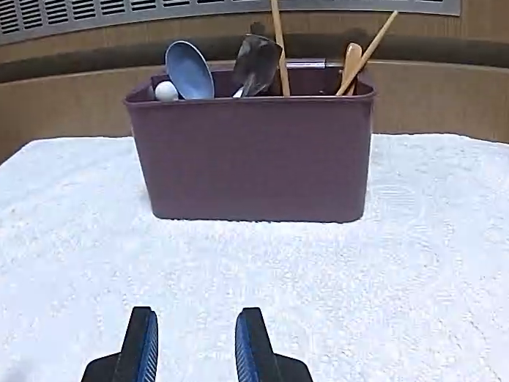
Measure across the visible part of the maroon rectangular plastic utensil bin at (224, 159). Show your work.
Actual size ≈ 17.7 cm
Edges: (135, 144), (369, 144)
Size in pixels = 369 − 135 = 234 px
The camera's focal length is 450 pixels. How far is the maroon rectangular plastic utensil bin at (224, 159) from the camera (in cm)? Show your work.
Depth = focal length × actual size / size in pixels = 450 × 17.7 / 234 = 34.0 cm
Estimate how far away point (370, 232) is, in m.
0.328
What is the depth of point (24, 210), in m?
0.425
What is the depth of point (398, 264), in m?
0.291
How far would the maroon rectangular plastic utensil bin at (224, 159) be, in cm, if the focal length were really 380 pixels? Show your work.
Depth = focal length × actual size / size in pixels = 380 × 17.7 / 234 = 28.7 cm
